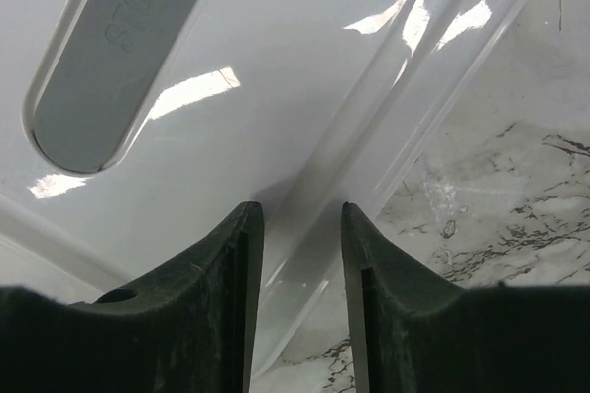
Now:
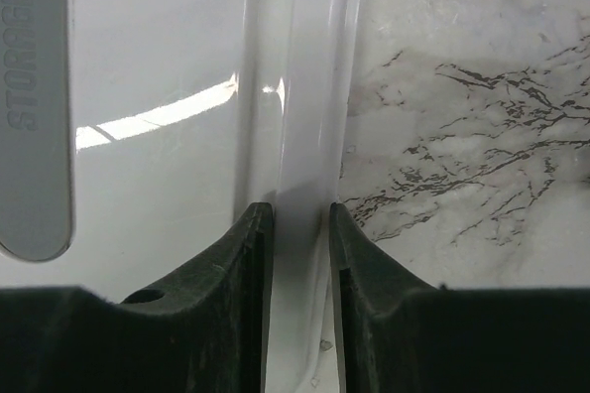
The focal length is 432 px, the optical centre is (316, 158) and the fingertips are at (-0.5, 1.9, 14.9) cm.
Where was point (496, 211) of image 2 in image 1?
out of view
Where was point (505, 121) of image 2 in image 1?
out of view
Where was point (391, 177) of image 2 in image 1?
[498, 233]
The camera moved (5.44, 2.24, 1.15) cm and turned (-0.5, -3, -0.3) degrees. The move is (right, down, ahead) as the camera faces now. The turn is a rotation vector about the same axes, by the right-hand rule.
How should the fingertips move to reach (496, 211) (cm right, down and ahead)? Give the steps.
Match in image 1: out of view, so can't triangulate
Depth by eye ≈ 15.6 cm
Right of the camera = (x - centre x) × depth / focal length = (496 - 316) × 15.6 / 432 = 6.5 cm
Down from the camera = (y - centre y) × depth / focal length = (211 - 158) × 15.6 / 432 = 1.9 cm
Offset = (right, down, depth) - fingertips = (6.5, 1.9, 15.6) - (-0.5, 1.9, 14.9) = (7.0, 0.0, 0.7) cm
Between the fingers? no
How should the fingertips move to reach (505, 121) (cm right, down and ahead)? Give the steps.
Match in image 1: out of view, so can't triangulate
Depth by eye ≈ 14.9 cm
Right of the camera = (x - centre x) × depth / focal length = (505 - 316) × 14.9 / 432 = 6.5 cm
Down from the camera = (y - centre y) × depth / focal length = (121 - 158) × 14.9 / 432 = -1.3 cm
Offset = (right, down, depth) - fingertips = (6.5, -1.3, 14.9) - (-0.5, 1.9, 14.9) = (7.0, -3.2, 0.0) cm
Between the fingers? no
